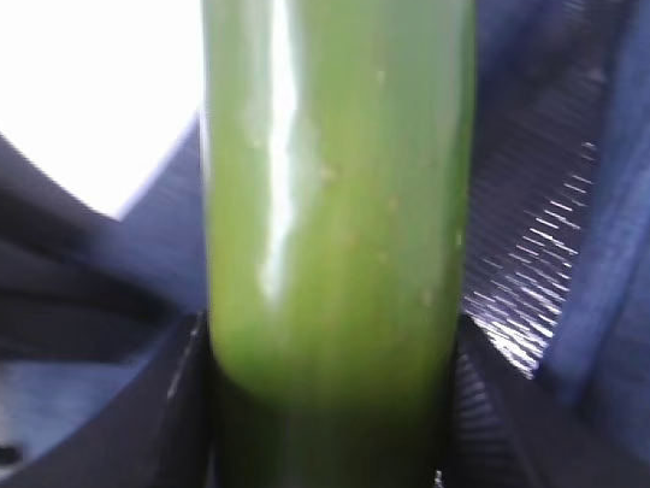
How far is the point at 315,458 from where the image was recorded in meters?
0.096

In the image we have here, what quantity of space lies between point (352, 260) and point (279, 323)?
0.049ft

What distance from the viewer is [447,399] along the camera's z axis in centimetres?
9.8

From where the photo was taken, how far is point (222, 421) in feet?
0.325

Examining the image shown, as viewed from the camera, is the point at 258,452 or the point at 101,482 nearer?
the point at 101,482

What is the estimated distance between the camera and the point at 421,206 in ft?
0.290

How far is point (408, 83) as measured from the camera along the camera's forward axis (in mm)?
82

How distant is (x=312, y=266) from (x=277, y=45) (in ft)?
0.104

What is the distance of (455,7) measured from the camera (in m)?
0.085

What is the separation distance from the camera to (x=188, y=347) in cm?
9.8

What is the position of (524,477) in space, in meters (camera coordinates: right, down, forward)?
(0.022, 0.026, 0.067)

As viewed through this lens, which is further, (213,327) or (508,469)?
(213,327)

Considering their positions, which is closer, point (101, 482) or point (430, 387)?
point (101, 482)

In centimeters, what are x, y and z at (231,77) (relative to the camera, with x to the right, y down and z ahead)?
(-1.4, -2.4, 8.6)

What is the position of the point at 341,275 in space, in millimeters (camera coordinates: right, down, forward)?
(2, 5, 87)

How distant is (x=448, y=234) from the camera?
0.094 metres

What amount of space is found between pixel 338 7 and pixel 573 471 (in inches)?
2.50

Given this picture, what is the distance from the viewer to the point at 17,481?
6.5 cm

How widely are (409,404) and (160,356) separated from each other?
0.133ft

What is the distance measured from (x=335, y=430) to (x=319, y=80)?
0.176ft

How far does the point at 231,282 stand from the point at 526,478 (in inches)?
2.01
